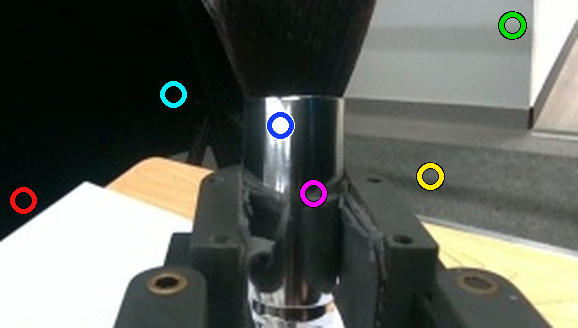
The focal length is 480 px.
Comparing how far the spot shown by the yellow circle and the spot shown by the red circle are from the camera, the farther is the spot shown by the yellow circle.
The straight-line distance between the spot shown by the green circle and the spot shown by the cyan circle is 103.6 centimetres.
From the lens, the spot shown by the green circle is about 153.0 centimetres away.
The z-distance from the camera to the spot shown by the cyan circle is 139.5 centimetres.
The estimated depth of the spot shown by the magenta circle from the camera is 9.3 centimetres.
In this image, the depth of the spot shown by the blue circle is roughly 9.3 centimetres.
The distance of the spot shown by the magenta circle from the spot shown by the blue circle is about 1.5 centimetres.
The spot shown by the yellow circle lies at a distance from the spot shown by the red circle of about 116.8 centimetres.
